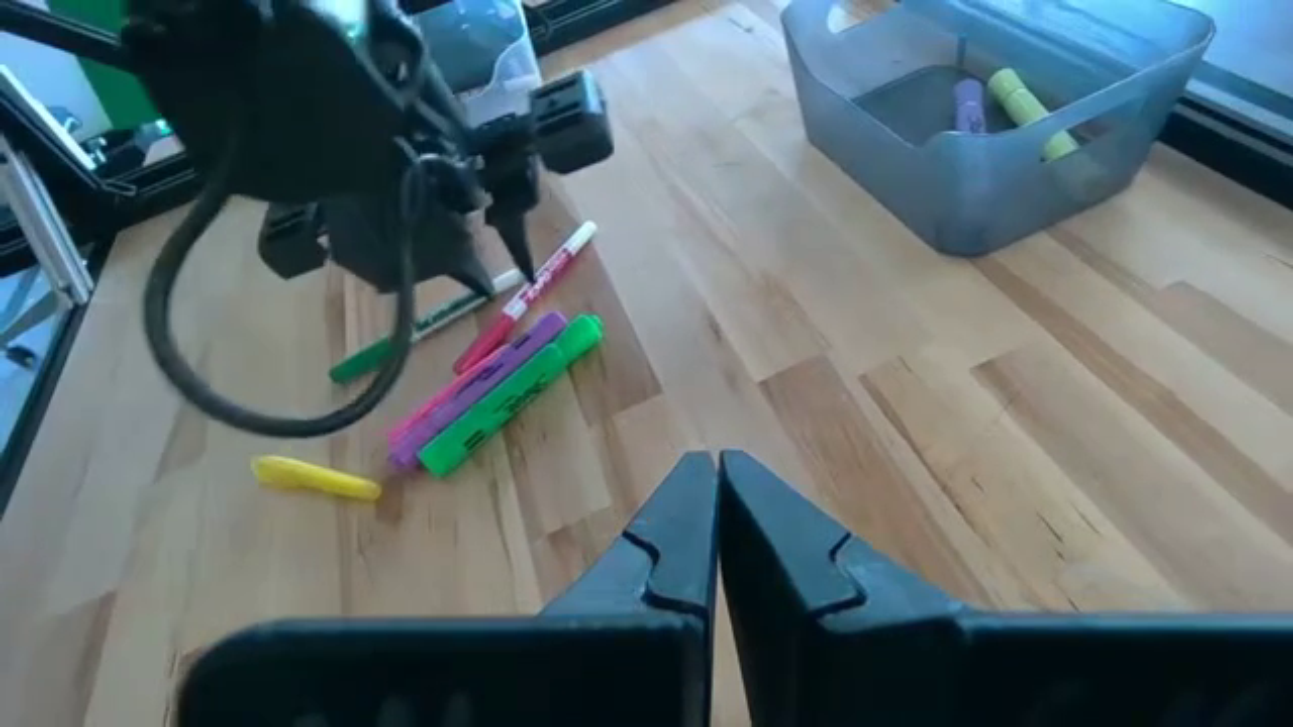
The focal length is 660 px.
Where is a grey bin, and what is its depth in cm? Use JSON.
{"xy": [1102, 53], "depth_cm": 36.3}
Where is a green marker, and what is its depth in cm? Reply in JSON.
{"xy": [481, 421], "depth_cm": 34.4}
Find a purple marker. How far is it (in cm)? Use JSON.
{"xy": [540, 334], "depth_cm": 37.2}
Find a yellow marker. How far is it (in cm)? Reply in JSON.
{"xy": [285, 473], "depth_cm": 35.8}
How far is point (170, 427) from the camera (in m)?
0.419
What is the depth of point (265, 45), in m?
0.184
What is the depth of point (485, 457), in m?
0.345
